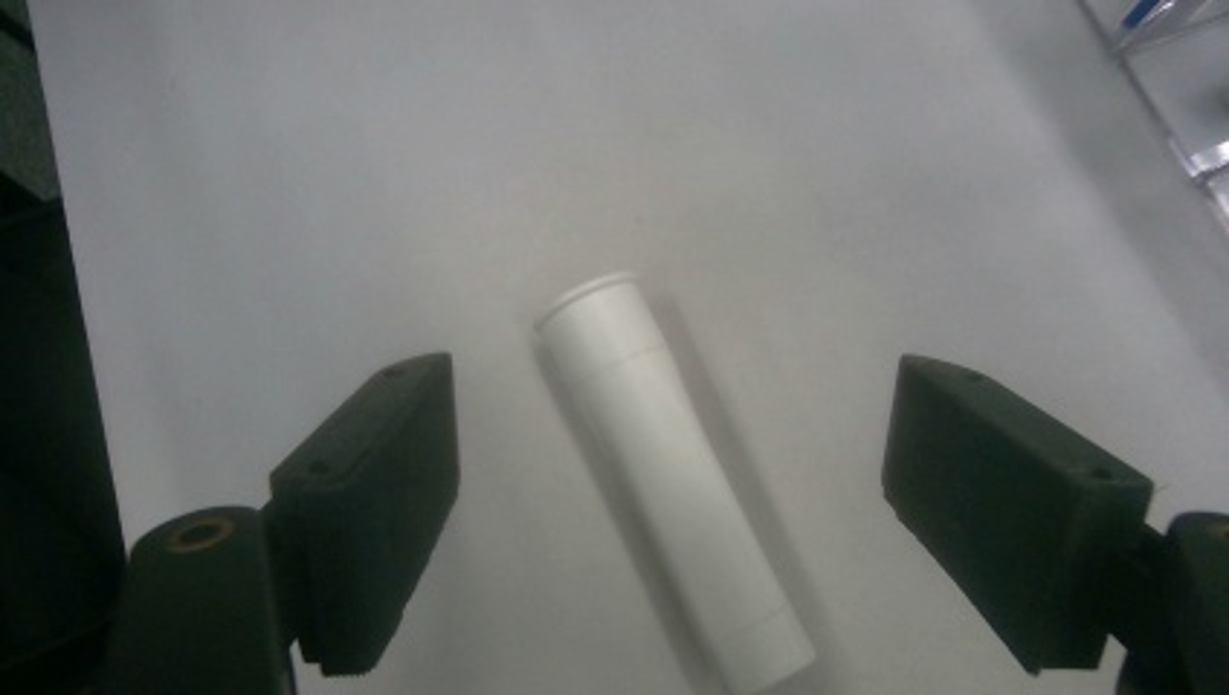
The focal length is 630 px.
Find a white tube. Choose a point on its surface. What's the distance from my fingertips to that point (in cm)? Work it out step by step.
Where the fingertips would meet: pixel (663, 396), depth ≈ 11.2 cm
White tube: pixel (598, 331), depth ≈ 13.1 cm
Ahead = object depth - fingertip depth = 13.1 - 11.2 = 1.9 cm
Right of the fingertips ≈ -1.2 cm
Down from the fingertips ≈ -1.2 cm
Total distance = √(ahead² + right² + down²) = √(1.9² + (-1.2)² + (-1.2)²) = 2.5 cm
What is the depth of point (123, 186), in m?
0.168
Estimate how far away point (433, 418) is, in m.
0.091
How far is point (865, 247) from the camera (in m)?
0.161
